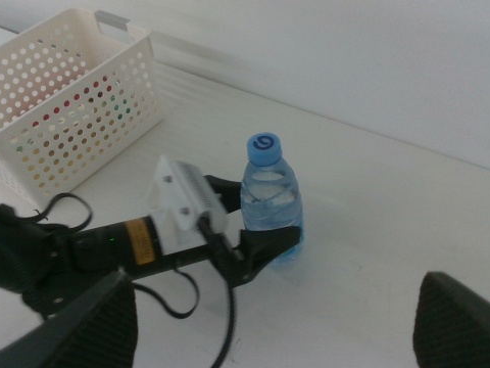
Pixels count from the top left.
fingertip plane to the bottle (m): 0.306
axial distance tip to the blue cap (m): 0.288
